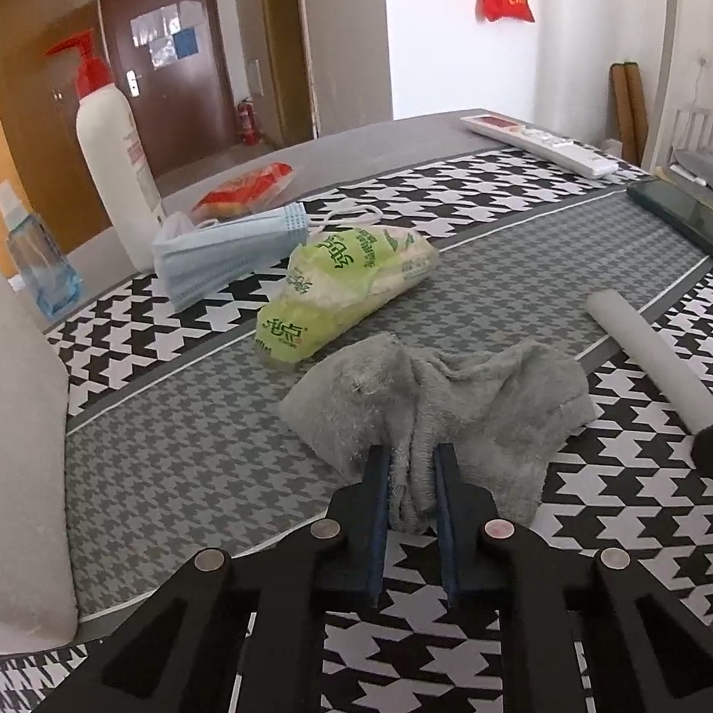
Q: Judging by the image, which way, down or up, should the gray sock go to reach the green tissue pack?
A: up
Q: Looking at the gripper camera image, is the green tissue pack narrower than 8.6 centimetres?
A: yes
